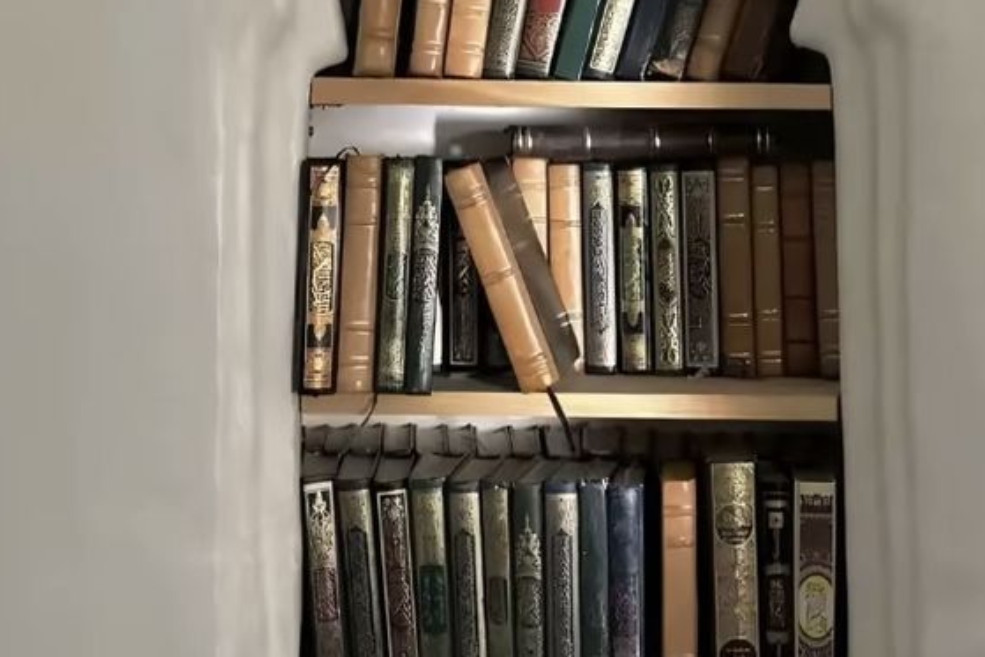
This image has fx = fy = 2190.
Prompt: What's the distance from my viewpoint to the wooden shelf located at (603,404)?
Response: 6.0 feet

Prompt: I need the actual distance from the wooden shelf located at (603,404) to the top shelf of books located at (568,95), not the on-screen one.
Response: 0.8 feet

Prompt: what depth is point (696,270) at
Response: 6.2 feet

Prompt: What distance separates point (245,256) from the camera?
Response: 5.8 feet

